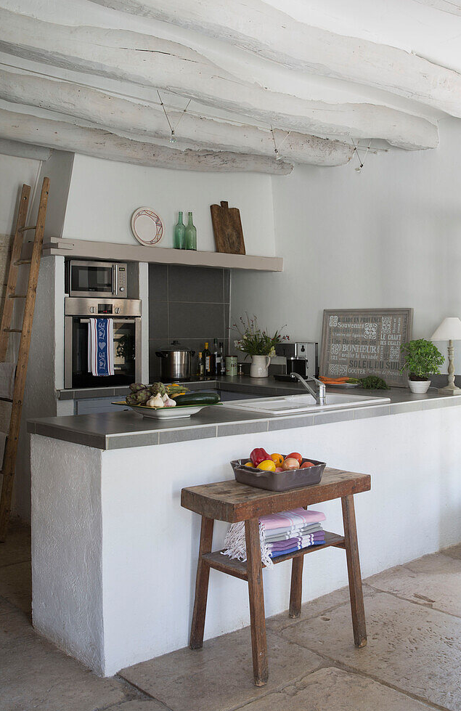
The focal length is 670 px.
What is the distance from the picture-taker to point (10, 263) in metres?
4.95

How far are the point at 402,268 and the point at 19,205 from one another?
9.24ft

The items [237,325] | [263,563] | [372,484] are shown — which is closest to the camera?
[263,563]

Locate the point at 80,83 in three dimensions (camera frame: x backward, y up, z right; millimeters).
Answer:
(-3799, 1544, -854)

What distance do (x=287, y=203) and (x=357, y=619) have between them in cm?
375

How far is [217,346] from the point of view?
237 inches

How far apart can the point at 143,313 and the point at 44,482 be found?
222 centimetres

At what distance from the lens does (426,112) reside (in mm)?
4301

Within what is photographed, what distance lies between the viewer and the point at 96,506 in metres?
2.65

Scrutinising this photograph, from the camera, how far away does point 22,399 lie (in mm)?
4679

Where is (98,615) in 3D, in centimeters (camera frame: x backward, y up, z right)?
(-264, -101, -52)

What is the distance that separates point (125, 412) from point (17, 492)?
210 cm

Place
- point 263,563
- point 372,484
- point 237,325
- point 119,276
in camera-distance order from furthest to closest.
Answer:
point 237,325, point 119,276, point 372,484, point 263,563

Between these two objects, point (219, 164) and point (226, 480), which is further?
point (219, 164)

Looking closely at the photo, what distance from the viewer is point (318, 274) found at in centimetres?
549

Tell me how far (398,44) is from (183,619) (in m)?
2.85

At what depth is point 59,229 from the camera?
4.64 m

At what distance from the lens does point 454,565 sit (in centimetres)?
388

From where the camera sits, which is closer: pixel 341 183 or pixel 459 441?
pixel 459 441

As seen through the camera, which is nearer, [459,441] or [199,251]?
[459,441]

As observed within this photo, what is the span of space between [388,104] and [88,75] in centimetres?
184

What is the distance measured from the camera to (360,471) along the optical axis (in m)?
3.63

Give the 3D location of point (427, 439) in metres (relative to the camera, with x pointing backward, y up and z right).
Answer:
(-4.06, -0.51, 1.20)
